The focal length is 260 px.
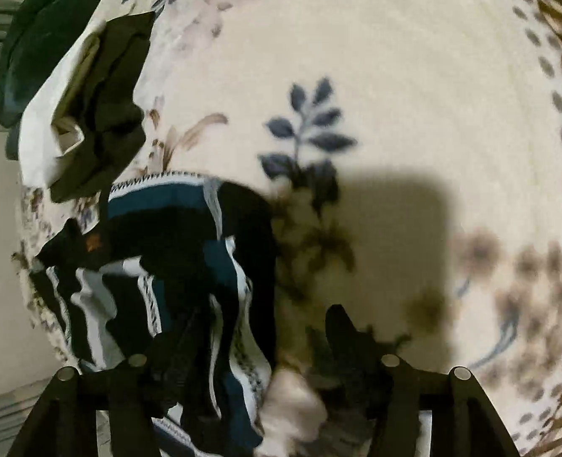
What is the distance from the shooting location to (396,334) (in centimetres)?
11.4

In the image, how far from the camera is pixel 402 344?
11.2 cm

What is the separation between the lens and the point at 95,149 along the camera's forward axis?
0.726 feet

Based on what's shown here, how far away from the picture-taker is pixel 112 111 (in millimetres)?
224

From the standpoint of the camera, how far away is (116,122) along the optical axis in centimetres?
22.2

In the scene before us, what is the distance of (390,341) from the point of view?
0.115 metres

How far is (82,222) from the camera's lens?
0.306m
